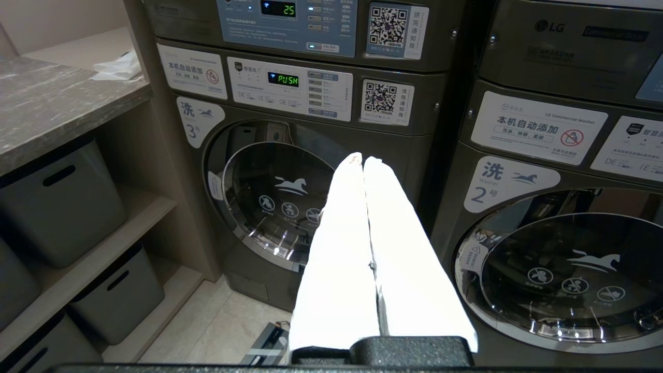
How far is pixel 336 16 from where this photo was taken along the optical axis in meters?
0.596

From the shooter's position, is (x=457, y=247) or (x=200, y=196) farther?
(x=200, y=196)

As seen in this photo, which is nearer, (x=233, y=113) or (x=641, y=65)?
(x=641, y=65)

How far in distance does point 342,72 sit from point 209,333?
1.072 metres

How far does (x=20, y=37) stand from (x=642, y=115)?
5.134ft

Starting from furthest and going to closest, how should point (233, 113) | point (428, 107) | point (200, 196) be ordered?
point (200, 196), point (233, 113), point (428, 107)

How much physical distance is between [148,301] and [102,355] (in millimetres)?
208

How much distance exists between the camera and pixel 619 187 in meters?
0.606

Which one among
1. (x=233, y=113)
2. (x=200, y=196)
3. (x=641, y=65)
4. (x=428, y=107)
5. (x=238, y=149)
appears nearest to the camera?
(x=641, y=65)

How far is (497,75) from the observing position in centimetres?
57.4

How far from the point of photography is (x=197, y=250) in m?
1.304

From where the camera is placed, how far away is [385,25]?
583mm

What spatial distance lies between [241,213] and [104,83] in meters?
0.503

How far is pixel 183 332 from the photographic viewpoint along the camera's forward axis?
125.4 centimetres

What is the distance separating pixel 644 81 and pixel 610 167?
0.154m

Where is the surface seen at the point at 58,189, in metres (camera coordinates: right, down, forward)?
(-0.684, -0.004, 0.843)

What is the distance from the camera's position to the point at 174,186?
1.096 m

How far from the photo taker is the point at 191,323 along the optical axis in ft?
4.193

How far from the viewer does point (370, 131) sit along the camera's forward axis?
0.724 meters

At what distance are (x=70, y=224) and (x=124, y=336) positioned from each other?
0.504 meters

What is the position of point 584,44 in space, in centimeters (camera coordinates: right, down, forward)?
(37.2, -21.6, 49.6)

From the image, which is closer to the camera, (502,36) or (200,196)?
(502,36)

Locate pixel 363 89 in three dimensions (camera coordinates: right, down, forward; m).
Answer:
(0.063, -0.200, 0.667)
